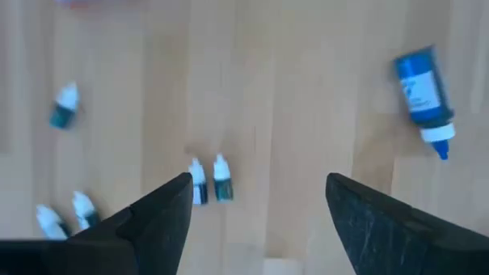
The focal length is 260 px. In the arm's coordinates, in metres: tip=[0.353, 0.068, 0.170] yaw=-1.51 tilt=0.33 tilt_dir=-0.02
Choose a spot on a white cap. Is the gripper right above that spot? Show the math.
White cap: pixel (439, 133)
Where the gripper would land: (234, 154)
Gap right in the picture ≈ 0.208 m
Gap up in the picture ≈ 0.022 m
Picture right, in the arm's axes = (cos(yaw), sin(yaw)) = (cos(-1.51), sin(-1.51)) = (0.061, -0.998)
Picture up, in the arm's axes = (-sin(yaw), cos(yaw)) = (0.998, 0.061)
Move = gap right × picture right + gap up × picture up = 0.208 × (0.061, -0.998) + 0.022 × (0.998, 0.061) = (0.035, -0.206) m
Target = tip + move = (0.353, 0.068) + (0.035, -0.206) = (0.388, -0.138) m
Distance to move = √(0.035² + (-0.206)²) = 0.209 m
Lined up (within 0.02 m)? 0.209 ≥ 0.02, so no
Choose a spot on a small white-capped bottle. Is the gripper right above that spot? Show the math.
Small white-capped bottle: pixel (200, 198)
Where the gripper would land: (234, 154)
Gap right in the picture ≈ -0.036 m
Gap up in the picture ≈ -0.045 m
Picture right, in the arm's axes = (cos(yaw), sin(yaw)) = (cos(-1.51), sin(-1.51)) = (0.061, -0.998)
Picture up, in the arm's axes = (-sin(yaw), cos(yaw)) = (0.998, 0.061)
Move = gap right × picture right + gap up × picture up = -0.036 × (0.061, -0.998) + (-0.045) × (0.998, 0.061) = (-0.047, 0.033) m
Target = tip + move = (0.353, 0.068) + (-0.047, 0.033) = (0.306, 0.101) m
Distance to move = √((-0.047)² + 0.033²) = 0.057 m
Lined up (within 0.02 m)? 0.057 ≥ 0.02, so no
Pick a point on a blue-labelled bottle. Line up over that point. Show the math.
Blue-labelled bottle: pixel (416, 65)
Where the gripper would land: (234, 154)
Gap right in the picture ≈ 0.179 m
Gap up in the picture ≈ 0.090 m
Picture right, in the arm's axes = (cos(yaw), sin(yaw)) = (cos(-1.51), sin(-1.51)) = (0.061, -0.998)
Picture up, in the arm's axes = (-sin(yaw), cos(yaw)) = (0.998, 0.061)
Move = gap right × picture right + gap up × picture up = 0.179 × (0.061, -0.998) + 0.090 × (0.998, 0.061) = (0.101, -0.173) m
Target = tip + move = (0.353, 0.068) + (0.101, -0.173) = (0.454, -0.105) m
Distance to move = √(0.101² + (-0.173)²) = 0.200 m
Lined up to begin with (within 0.02 m)? 0.200 ≥ 0.02, so no
